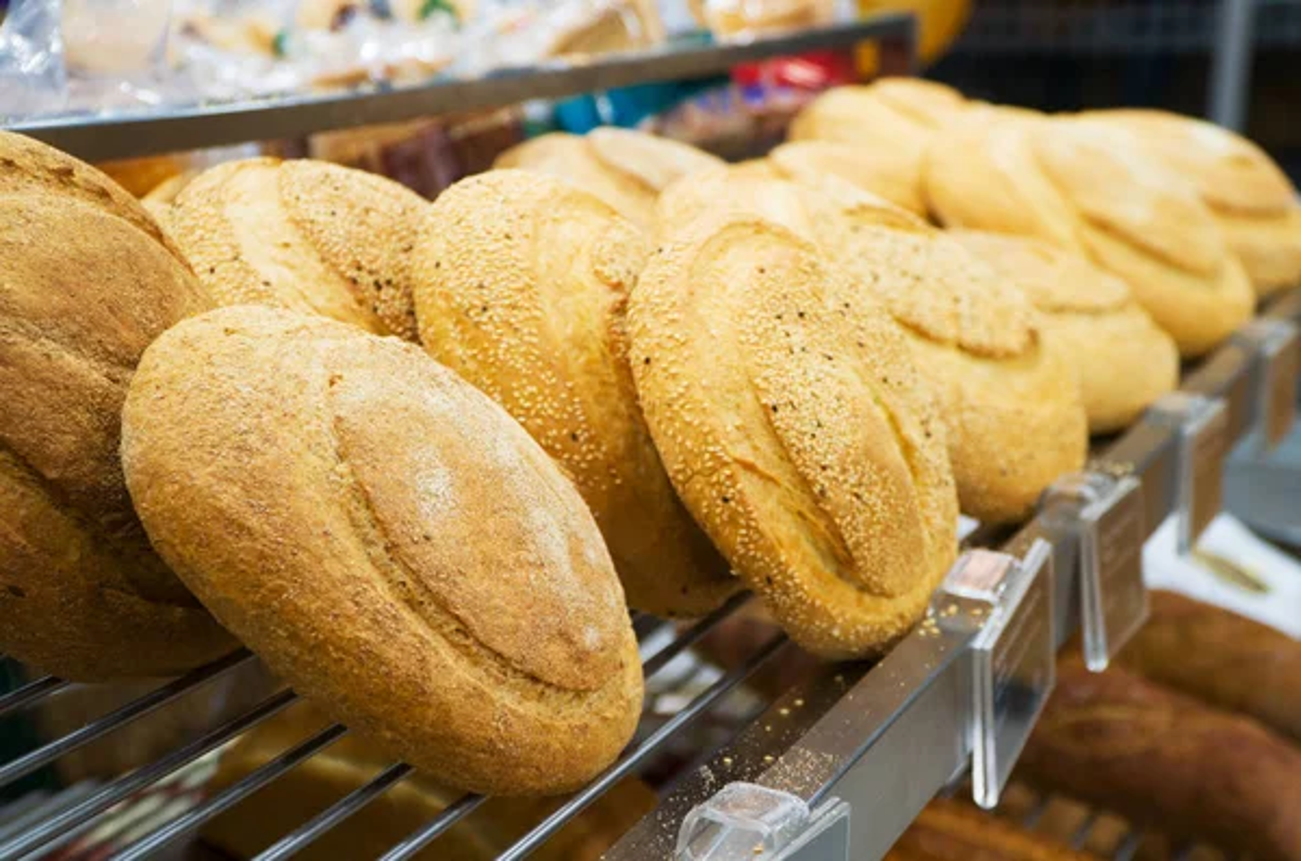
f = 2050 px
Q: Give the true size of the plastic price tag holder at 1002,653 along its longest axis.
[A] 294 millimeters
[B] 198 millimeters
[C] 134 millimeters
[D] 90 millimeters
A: D
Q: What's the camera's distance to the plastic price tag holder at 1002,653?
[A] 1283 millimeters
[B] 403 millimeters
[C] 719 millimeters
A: C
